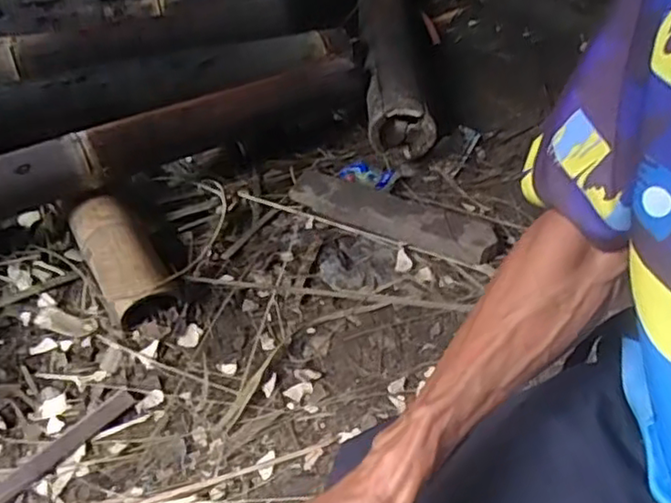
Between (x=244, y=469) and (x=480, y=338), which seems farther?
(x=244, y=469)

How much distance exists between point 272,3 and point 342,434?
2.331ft

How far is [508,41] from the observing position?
121.9cm

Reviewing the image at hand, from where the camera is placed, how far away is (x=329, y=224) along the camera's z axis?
3.031 feet

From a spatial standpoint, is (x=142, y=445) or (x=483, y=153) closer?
(x=142, y=445)

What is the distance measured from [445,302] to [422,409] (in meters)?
0.46

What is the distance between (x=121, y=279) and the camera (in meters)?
0.76

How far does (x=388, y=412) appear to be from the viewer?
2.380 feet

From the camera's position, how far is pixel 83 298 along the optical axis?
0.80 metres

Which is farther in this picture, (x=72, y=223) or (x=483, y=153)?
(x=483, y=153)

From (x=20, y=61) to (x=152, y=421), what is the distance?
1.680 feet

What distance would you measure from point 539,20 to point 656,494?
1.05m

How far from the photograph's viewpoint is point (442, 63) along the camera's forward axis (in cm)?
115.9

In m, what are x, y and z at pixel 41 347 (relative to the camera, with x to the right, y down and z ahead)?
(-0.335, 0.110, 0.765)

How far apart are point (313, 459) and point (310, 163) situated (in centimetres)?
47.0

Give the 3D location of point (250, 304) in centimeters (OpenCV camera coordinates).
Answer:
(-10.5, 6.6, 81.8)

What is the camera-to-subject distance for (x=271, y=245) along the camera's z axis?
35.06 inches

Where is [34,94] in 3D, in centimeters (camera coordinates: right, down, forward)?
(-38.1, -19.9, 85.6)

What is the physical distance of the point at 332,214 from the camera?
0.92 metres

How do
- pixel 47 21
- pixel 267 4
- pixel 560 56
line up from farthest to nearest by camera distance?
pixel 560 56
pixel 267 4
pixel 47 21

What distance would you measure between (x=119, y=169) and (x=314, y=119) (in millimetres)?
314

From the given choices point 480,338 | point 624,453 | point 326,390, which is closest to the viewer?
point 480,338

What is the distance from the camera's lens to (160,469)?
0.68 m
